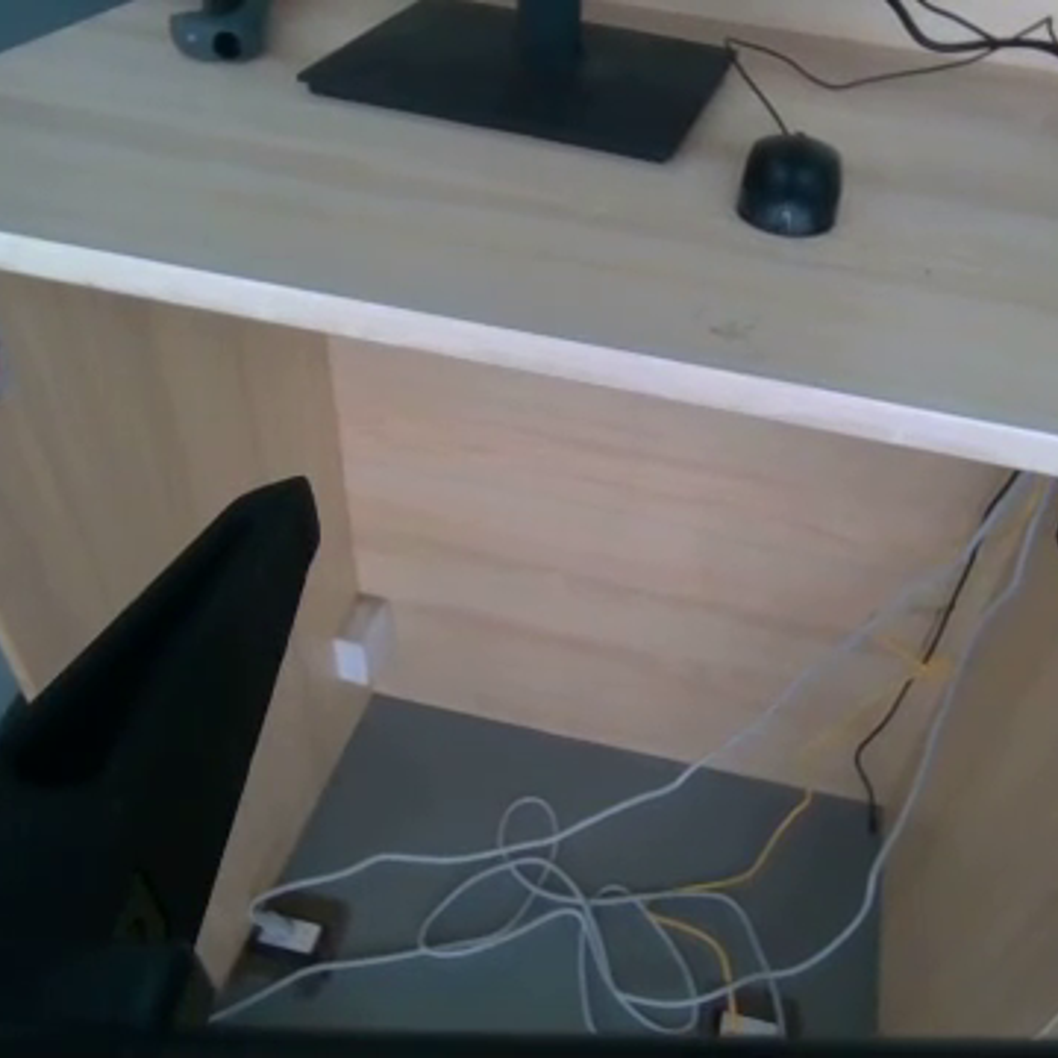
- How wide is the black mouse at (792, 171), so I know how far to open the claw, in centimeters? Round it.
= 5
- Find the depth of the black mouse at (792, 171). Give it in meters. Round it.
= 0.46
